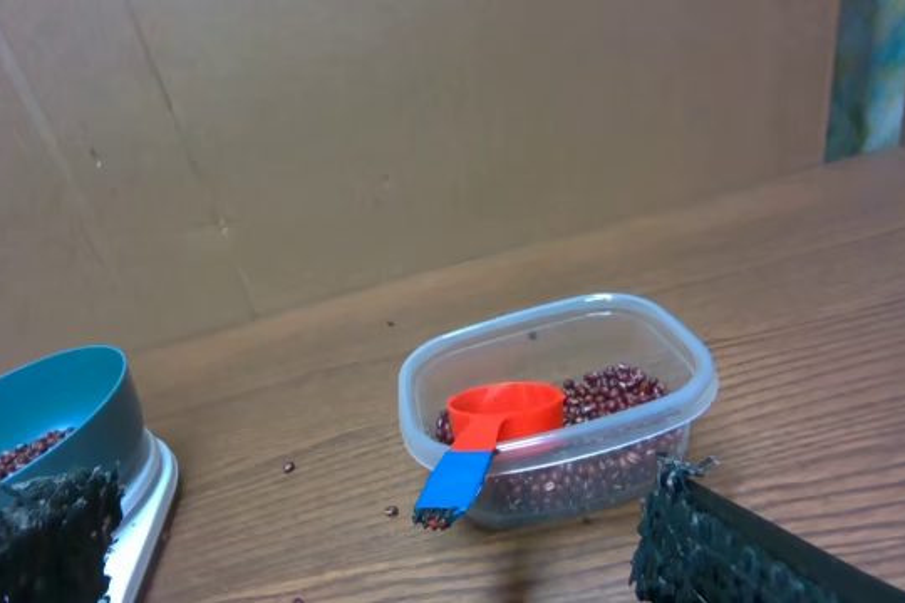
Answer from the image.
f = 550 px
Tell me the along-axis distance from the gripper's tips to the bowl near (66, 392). 28.6 centimeters
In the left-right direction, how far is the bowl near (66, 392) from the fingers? Left: 25.5 centimeters
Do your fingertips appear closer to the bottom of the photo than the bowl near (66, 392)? Yes
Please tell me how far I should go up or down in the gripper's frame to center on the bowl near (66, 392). Down: 17.5 centimeters
